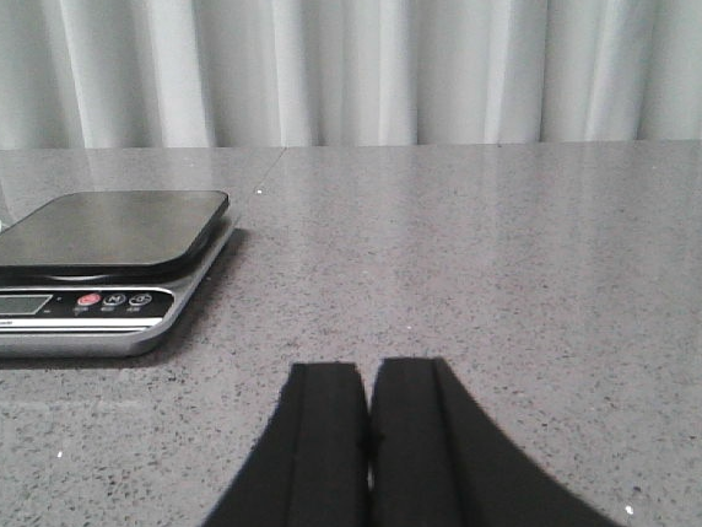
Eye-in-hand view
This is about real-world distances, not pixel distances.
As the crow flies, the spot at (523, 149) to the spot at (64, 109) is 61.1 centimeters.
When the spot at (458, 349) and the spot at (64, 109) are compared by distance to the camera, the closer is the spot at (458, 349).
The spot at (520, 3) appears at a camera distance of 70.4 centimeters.
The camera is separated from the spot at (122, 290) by 35.5 centimeters.
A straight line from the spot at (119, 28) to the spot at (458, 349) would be 66.9 centimeters long.
